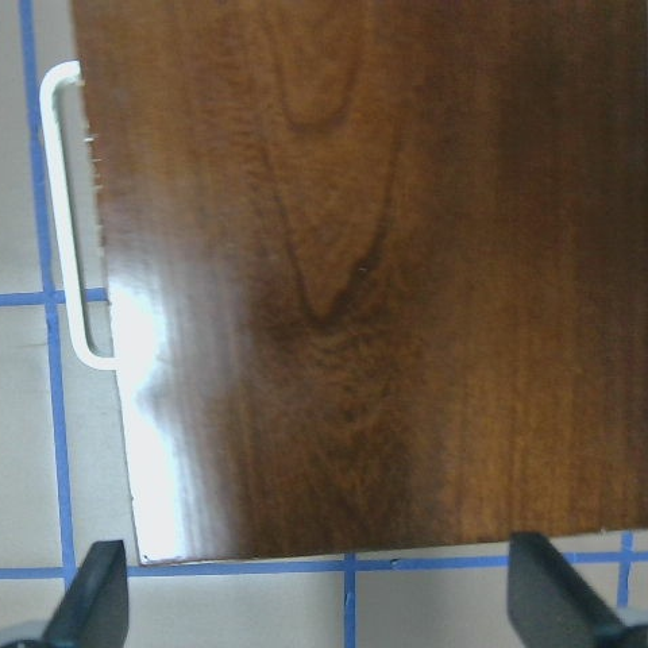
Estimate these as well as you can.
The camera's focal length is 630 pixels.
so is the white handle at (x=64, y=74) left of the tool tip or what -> yes
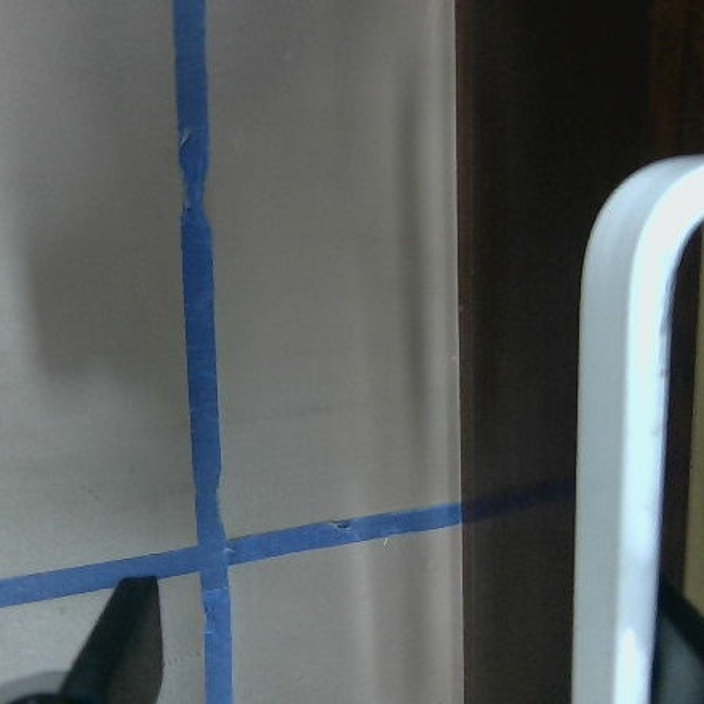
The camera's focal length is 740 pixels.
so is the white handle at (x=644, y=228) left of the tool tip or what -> no
